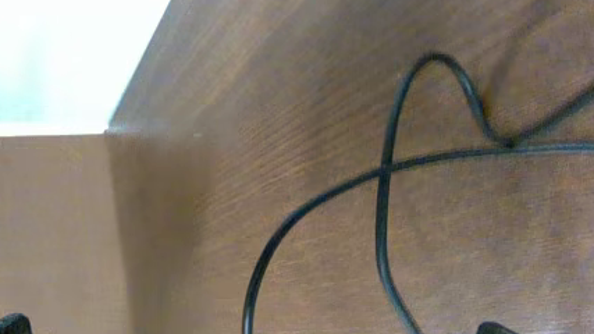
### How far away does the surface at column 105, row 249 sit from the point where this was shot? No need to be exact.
699 mm.

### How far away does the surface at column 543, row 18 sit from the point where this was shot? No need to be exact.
179 mm.

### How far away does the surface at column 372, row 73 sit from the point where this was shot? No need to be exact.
252 mm.

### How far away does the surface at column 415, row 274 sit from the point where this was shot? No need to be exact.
233 mm.

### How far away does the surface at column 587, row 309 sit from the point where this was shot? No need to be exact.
170 mm.

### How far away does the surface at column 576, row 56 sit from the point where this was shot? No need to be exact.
171 mm.

